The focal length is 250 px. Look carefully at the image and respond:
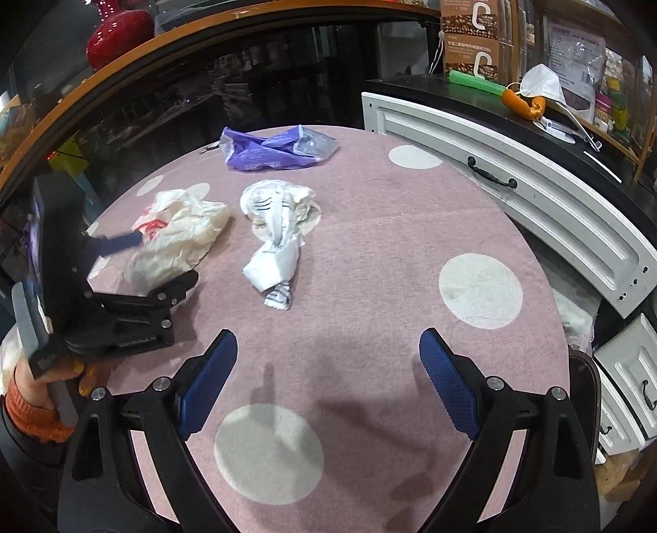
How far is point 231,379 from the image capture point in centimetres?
14.8

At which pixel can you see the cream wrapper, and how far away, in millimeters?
(180,238), 203 millimeters

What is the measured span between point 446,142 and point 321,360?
0.480 m

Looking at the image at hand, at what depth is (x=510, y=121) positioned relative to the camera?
296mm

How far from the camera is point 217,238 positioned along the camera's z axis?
24.2 cm

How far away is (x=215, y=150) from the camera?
1.407 ft

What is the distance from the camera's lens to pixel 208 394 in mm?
78

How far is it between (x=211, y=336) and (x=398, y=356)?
134 millimetres

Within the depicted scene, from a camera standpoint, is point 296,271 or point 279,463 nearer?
point 279,463

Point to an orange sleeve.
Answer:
(29, 410)

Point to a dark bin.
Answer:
(582, 381)

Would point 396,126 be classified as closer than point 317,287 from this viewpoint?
No

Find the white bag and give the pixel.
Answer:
[279,229]

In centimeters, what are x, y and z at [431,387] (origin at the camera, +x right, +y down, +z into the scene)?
(6.0, 7.2, 12.8)

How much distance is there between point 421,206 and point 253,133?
1.264 ft

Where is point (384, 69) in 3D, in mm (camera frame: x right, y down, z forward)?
(251, -890, 874)

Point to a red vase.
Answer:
(115, 32)

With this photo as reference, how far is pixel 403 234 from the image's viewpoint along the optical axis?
0.681 ft

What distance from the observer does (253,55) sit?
1.274 metres

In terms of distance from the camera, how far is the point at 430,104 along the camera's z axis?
1.373 feet

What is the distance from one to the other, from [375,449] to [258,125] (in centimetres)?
132.2

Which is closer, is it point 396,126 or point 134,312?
point 134,312
